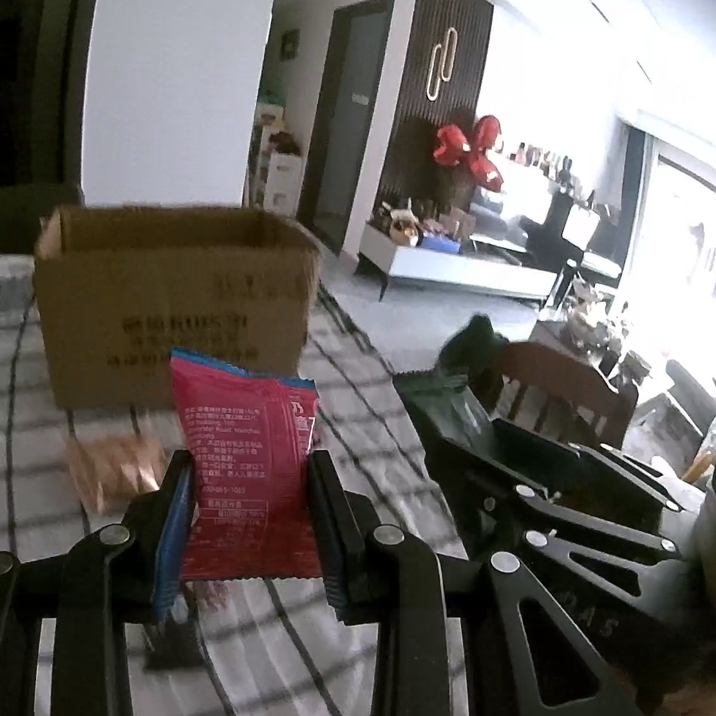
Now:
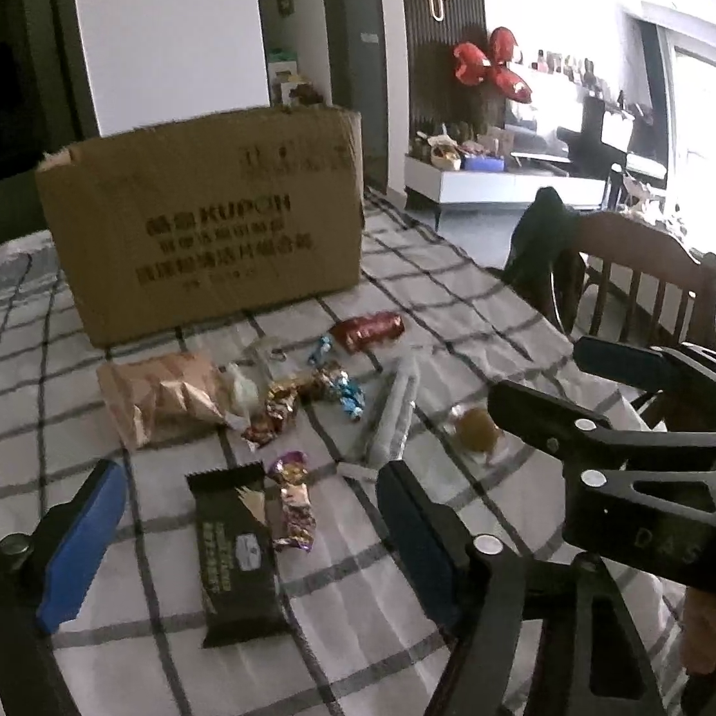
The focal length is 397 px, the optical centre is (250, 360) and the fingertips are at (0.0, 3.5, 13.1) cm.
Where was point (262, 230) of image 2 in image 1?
[218, 340]
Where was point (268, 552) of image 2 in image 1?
[193, 609]
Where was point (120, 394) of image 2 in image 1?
[84, 467]
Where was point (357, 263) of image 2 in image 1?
[292, 374]
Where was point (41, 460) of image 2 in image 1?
[10, 506]
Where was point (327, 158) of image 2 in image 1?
[286, 289]
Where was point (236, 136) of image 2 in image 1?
[213, 263]
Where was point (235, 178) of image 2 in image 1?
[205, 296]
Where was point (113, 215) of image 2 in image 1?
[95, 308]
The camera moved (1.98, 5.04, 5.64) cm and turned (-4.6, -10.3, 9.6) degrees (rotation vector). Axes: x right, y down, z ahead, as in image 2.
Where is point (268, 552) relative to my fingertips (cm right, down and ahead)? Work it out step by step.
Match in image 1: (193, 609)
Lens distortion: too large to triangulate
Depth by eye ~ 16.5 cm
Right of the camera ~ 0.8 cm
Down from the camera ~ 8.7 cm
From the fingertips = (right, down, depth) - fingertips = (0.8, 8.7, 16.5) - (0.0, 3.5, 13.1) = (0.8, 5.2, 3.4) cm
Between the fingers? no
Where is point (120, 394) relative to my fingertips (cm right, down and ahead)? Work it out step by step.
Match in image 1: (84, 467)
Lens distortion: too large to triangulate
Depth by eye ~ 22.4 cm
Right of the camera ~ -7.6 cm
Down from the camera ~ 2.0 cm
From the fingertips = (right, down, depth) - fingertips = (-7.6, 2.0, 22.4) - (0.0, 3.5, 13.1) = (-7.6, -1.5, 9.3) cm
Between the fingers? no
